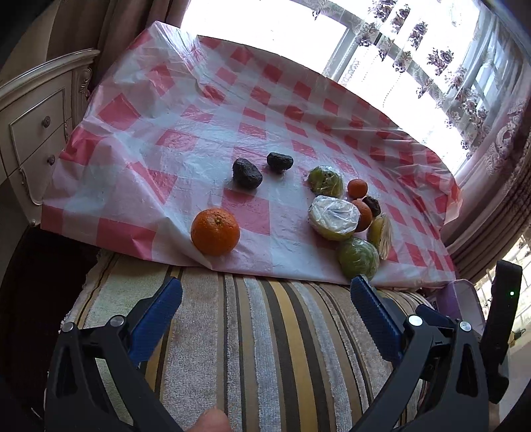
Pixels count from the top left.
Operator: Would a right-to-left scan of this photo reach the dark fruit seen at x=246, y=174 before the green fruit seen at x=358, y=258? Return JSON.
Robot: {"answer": "no"}
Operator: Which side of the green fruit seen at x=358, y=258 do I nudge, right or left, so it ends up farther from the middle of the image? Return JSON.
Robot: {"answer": "left"}
